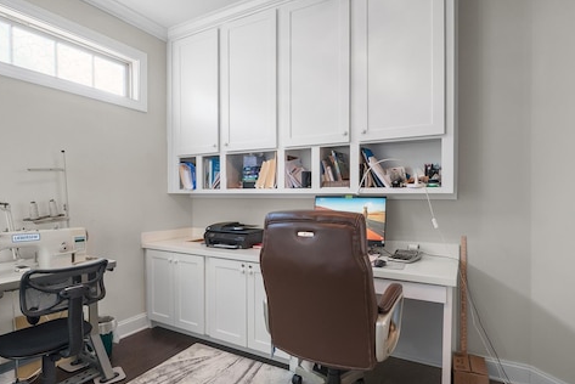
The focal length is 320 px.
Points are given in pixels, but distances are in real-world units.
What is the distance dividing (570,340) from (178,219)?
3.15m

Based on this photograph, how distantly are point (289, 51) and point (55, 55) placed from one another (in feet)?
5.91

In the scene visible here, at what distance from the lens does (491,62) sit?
2.20 metres

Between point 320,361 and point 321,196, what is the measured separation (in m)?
1.31

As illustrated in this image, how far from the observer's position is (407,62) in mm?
2123

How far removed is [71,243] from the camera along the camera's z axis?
196 cm

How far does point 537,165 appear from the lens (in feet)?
6.75

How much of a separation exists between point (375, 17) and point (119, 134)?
224 cm

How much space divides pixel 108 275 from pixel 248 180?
1.43 meters

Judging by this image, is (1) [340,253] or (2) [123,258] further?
(2) [123,258]

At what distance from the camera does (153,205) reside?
9.97ft

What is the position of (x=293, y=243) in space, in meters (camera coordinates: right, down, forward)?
(0.02, 0.24, 1.49)

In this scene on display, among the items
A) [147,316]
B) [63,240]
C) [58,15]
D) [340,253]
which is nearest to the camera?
[340,253]

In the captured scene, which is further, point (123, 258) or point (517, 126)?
point (123, 258)

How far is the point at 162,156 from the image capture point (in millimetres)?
3145

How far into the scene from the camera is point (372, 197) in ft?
7.91

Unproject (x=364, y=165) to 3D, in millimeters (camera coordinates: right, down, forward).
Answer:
(540, -184, 2327)

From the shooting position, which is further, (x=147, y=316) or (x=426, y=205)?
(x=147, y=316)

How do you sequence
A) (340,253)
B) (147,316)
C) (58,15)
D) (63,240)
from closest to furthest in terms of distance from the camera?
(340,253), (63,240), (58,15), (147,316)

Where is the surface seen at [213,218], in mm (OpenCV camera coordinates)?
(-777, 274, 3280)

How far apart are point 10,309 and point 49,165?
1.01m

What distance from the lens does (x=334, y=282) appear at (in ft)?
4.65

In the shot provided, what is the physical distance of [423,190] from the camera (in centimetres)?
211
